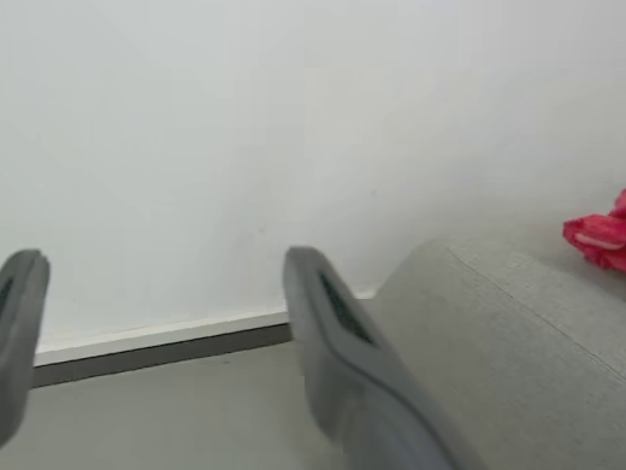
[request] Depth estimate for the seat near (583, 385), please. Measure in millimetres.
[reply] Roughly 522 millimetres
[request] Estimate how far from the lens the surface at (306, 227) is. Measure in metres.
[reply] Roughly 0.853 metres
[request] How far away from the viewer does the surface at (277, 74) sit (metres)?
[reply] Roughly 0.695 metres
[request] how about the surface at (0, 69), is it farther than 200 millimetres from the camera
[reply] Yes
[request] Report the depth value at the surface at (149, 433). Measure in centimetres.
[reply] Roughly 72.2 centimetres
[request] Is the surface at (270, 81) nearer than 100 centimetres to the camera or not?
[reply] Yes
